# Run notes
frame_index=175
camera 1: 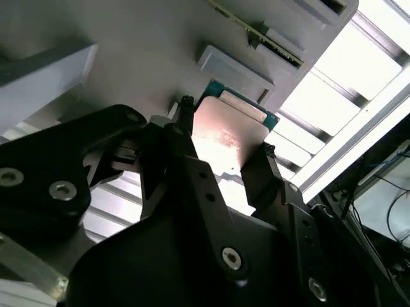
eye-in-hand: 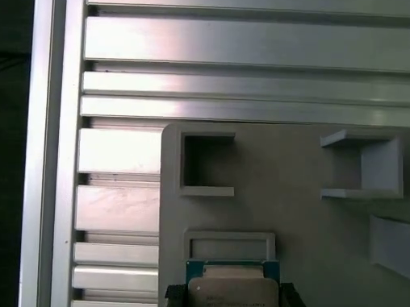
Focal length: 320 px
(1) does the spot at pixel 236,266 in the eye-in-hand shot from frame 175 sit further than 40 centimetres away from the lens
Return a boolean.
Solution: false
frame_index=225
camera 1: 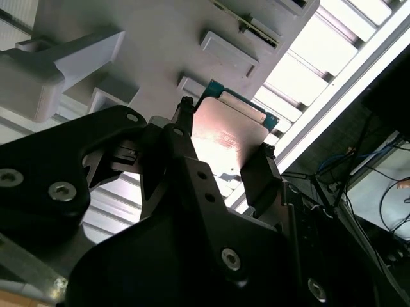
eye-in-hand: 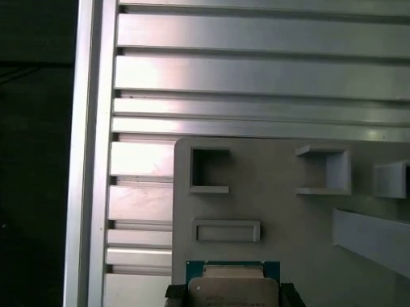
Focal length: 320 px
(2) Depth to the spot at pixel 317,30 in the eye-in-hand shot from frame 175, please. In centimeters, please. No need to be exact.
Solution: 23 centimetres
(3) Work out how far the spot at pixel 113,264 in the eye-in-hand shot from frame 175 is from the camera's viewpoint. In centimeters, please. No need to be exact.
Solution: 22 centimetres
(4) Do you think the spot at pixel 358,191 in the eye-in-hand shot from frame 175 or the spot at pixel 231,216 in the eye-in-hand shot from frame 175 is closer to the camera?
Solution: the spot at pixel 358,191 in the eye-in-hand shot from frame 175
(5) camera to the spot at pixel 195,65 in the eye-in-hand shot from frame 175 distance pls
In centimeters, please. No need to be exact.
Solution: 23 centimetres
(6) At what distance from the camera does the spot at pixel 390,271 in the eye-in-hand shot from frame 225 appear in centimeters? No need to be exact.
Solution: 27 centimetres
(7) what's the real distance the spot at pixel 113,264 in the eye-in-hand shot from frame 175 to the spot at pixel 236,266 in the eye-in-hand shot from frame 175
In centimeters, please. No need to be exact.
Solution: 10 centimetres
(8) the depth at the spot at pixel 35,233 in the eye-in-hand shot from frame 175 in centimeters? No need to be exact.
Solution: 22 centimetres
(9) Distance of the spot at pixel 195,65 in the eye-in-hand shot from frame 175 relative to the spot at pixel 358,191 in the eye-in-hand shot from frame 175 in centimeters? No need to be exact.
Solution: 14 centimetres
